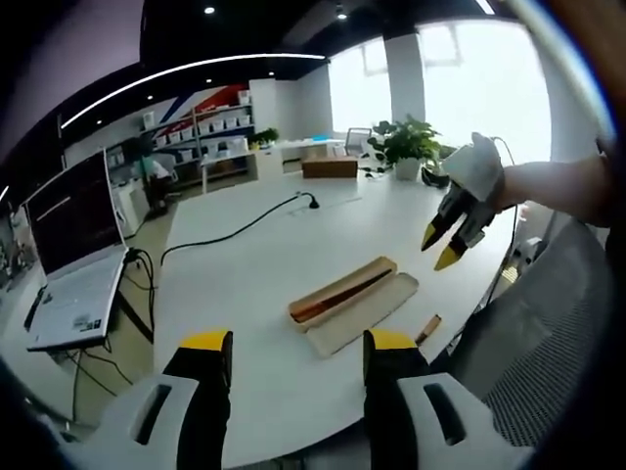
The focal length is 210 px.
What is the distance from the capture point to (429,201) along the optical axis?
742 millimetres

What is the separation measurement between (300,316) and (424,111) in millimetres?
2912

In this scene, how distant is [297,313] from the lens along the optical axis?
33.3 cm

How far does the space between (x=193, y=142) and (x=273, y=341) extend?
546.3 cm

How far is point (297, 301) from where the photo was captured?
34.1 cm

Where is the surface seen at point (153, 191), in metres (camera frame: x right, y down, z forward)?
(-3.056, -0.911, 3.260)

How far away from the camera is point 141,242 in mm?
2388

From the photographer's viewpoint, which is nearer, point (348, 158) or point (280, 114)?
point (348, 158)

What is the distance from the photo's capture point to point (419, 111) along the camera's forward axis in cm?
208.3

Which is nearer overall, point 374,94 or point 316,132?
point 374,94

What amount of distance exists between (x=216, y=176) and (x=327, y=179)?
4.30 metres

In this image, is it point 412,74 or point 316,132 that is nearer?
point 412,74

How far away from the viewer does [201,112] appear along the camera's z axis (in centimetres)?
416.3

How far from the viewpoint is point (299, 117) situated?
5.21 m

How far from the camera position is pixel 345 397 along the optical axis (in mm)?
207

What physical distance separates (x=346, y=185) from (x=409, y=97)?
240.4cm

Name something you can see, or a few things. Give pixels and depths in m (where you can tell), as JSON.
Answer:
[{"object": "chopsticks", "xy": [340, 298], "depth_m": 0.357}, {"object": "laptop", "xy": [73, 264]}]

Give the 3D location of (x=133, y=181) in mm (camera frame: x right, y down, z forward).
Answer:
(-3321, -1067, 2862)
